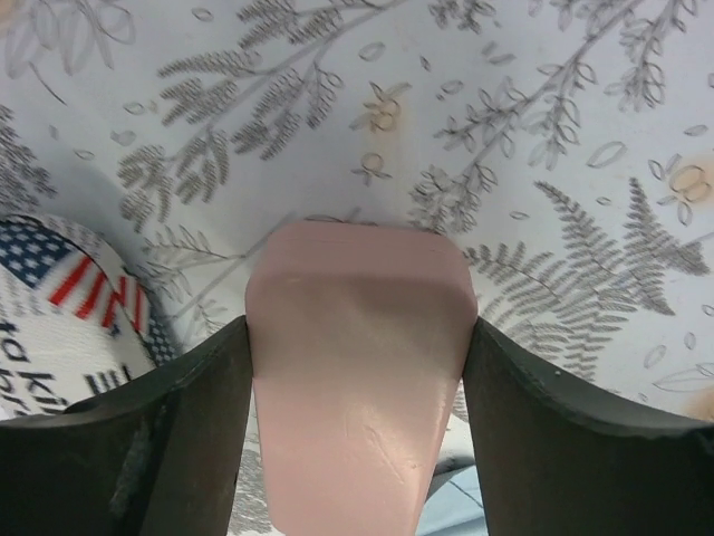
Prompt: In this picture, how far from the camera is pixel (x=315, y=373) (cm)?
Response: About 14.0 centimetres

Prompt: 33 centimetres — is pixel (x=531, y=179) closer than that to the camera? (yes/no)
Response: Yes

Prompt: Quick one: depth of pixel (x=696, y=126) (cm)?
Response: About 12.2 centimetres

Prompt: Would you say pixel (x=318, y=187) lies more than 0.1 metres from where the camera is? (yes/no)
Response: Yes

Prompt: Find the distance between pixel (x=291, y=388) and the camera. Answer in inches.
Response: About 5.7 inches

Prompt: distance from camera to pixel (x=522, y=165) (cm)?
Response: About 13.0 centimetres

